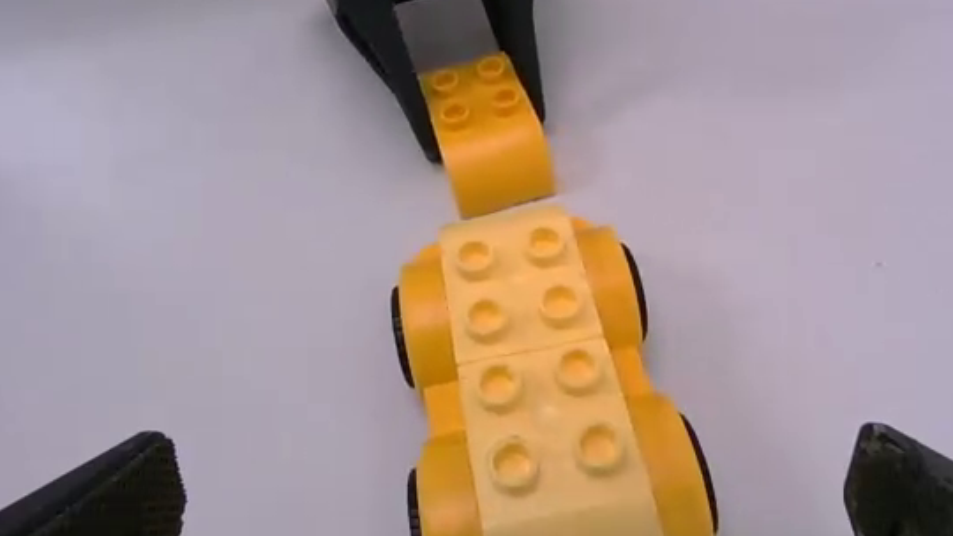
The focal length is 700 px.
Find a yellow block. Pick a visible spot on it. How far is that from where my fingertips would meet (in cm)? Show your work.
Where the fingertips would meet: at (511, 467), depth: about 9.5 cm
Yellow block: at (487, 126), depth: about 21.6 cm
Forward = object depth - fingertip depth = 21.6 - 9.5 = 12.1 cm
Right of the fingertips: about -0.7 cm
Down from the fingertips: about -6.2 cm
Total distance = sqrt(forward^2 + right^2 + down^2) = sqrt(12.1^2 + (-0.7)^2 + (-6.2)^2) = 13.6 cm
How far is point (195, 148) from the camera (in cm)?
25.1
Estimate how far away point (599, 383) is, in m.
0.138
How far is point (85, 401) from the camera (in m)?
0.190
